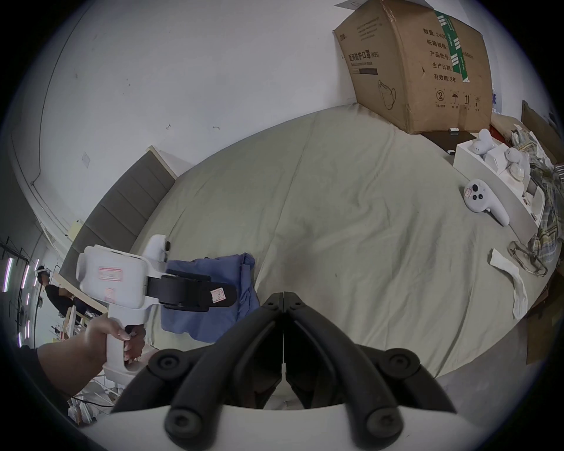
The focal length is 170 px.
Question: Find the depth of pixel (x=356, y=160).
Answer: About 0.400 m.

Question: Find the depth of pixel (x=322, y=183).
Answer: About 0.389 m.

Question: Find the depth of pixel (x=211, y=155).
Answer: About 1.121 m.

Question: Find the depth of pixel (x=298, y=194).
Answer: About 0.396 m.

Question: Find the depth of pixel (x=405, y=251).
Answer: About 0.214 m.

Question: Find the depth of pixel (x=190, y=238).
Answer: About 0.476 m.

